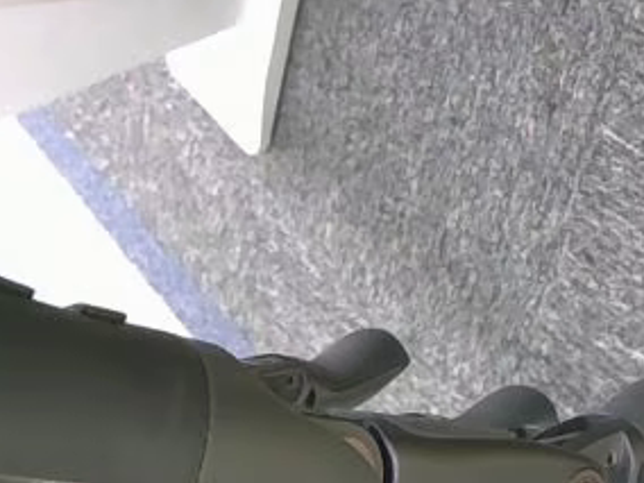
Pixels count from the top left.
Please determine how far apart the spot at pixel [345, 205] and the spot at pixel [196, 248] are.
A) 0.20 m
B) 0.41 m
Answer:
B)
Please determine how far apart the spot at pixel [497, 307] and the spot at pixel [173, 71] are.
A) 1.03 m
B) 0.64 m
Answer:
B)
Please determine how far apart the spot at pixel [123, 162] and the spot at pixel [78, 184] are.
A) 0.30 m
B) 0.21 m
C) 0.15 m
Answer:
B)
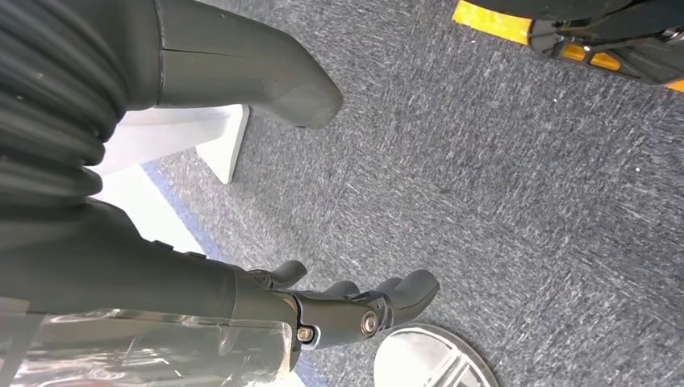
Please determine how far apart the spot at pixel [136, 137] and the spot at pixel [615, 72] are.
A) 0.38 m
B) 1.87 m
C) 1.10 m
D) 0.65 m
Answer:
C)
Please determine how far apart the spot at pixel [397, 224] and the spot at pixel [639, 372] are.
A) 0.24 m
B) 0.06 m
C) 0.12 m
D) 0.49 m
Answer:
D)
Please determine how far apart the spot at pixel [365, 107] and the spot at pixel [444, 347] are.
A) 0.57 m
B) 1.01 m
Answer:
A)
